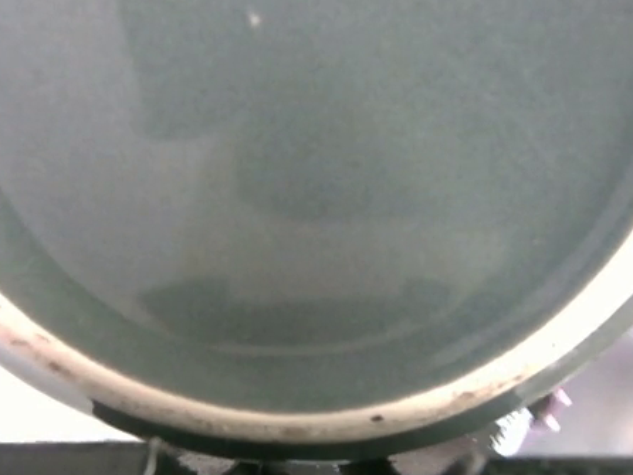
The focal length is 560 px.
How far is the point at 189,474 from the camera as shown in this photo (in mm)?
33

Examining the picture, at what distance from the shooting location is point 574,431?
0.57 metres

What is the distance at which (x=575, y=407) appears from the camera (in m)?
0.59

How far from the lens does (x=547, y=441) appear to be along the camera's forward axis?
0.55m

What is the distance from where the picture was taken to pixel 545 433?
21.81 inches
